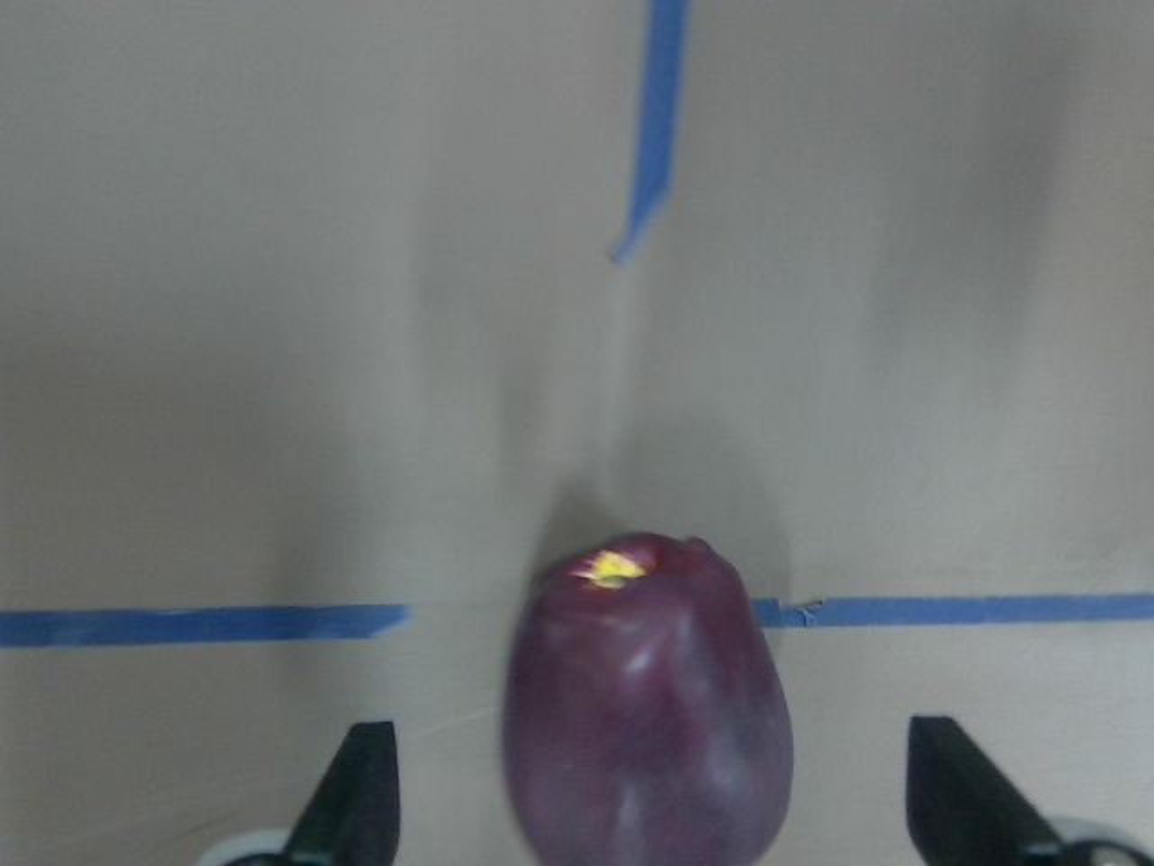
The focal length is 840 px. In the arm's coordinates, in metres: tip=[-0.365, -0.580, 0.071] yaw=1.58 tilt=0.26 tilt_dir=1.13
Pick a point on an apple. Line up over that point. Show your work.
Apple: pixel (650, 724)
Spot straight below the gripper: (617, 682)
Offset right in the picture ≈ 0.007 m
Offset up in the picture ≈ -0.009 m
Picture right, in the arm's axes = (cos(yaw), sin(yaw)) = (cos(1.58), sin(1.58)) = (-0.009, 1.000)
Picture up, in the arm's axes = (-sin(yaw), cos(yaw)) = (-1.000, -0.009)
Move = offset right × picture right + offset up × picture up = 0.007 × (-0.009, 1.000) + (-0.009) × (-1.000, -0.009) = (0.009, 0.007) m
Target = tip + move = (-0.365, -0.580) + (0.009, 0.007) = (-0.356, -0.573) m
Length of the move = √(0.009² + 0.007²) = 0.011 m
Already lined up (within 0.02 m)? 0.011 < 0.02, so yes
